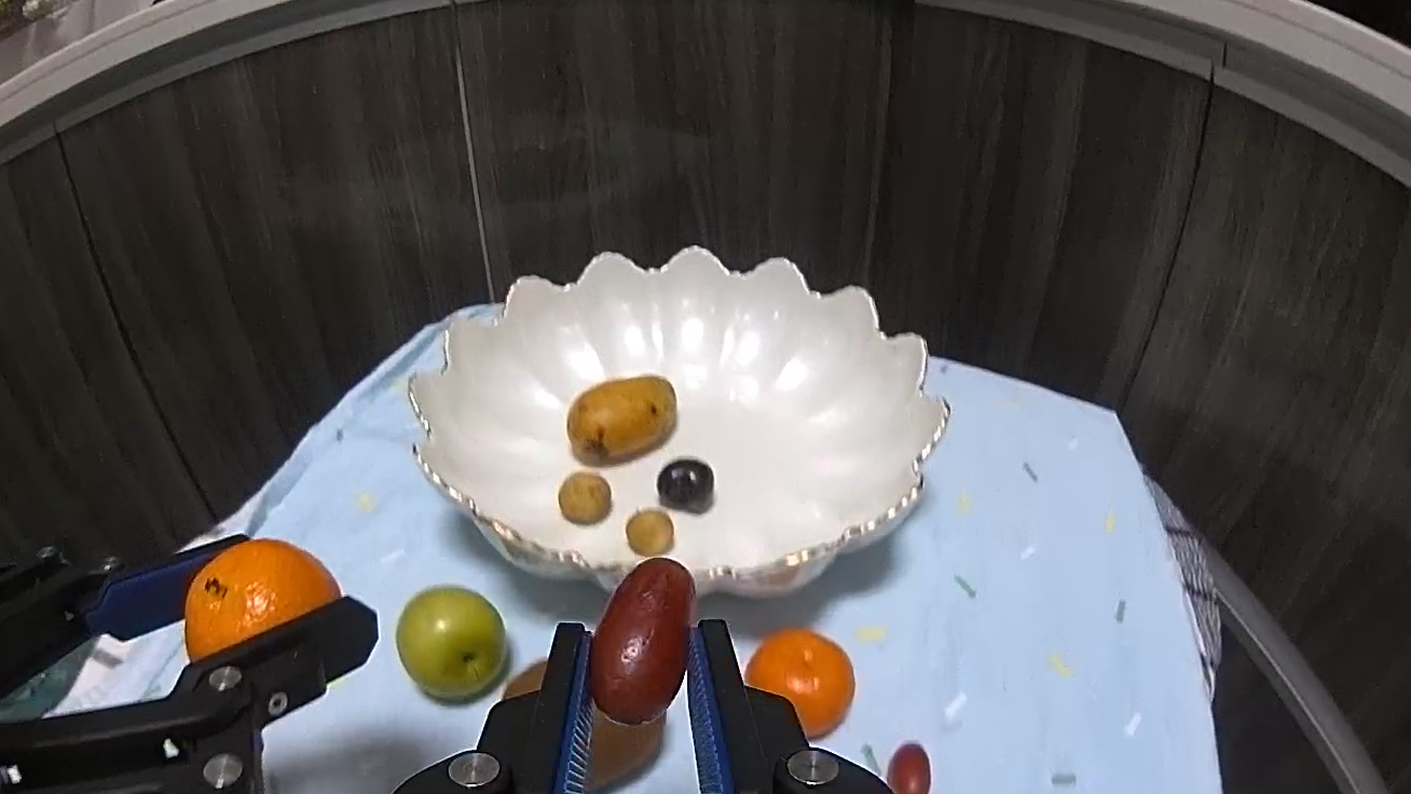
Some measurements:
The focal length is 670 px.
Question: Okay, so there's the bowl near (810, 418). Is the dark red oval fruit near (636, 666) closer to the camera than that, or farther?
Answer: closer

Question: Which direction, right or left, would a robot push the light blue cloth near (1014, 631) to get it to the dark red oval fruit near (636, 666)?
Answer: left

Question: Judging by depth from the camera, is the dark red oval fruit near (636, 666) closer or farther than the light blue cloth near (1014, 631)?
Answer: closer

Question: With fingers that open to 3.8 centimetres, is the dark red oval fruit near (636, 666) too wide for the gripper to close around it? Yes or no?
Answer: no

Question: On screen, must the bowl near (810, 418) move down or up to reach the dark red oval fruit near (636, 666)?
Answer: down

